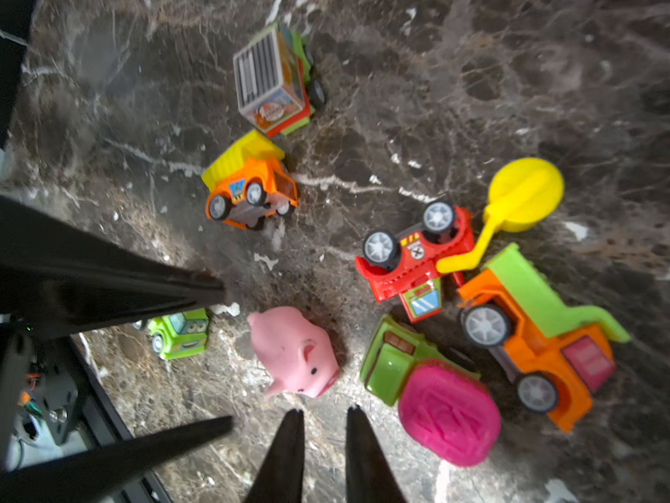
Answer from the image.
Input: In this image, is point [464, 78] over 20 centimetres away from the camera?
Output: No
Input: How far off is point [202, 161] from whoever took this picture? [cm] No need to be exact. Write numbers in words.
Output: Twenty centimetres
Input: which is deeper point [25, 36] or point [452, 403]
Output: Point [25, 36]
Input: Which lies at a shorter distance from the camera: point [588, 356] or point [213, 223]?
Output: Point [588, 356]
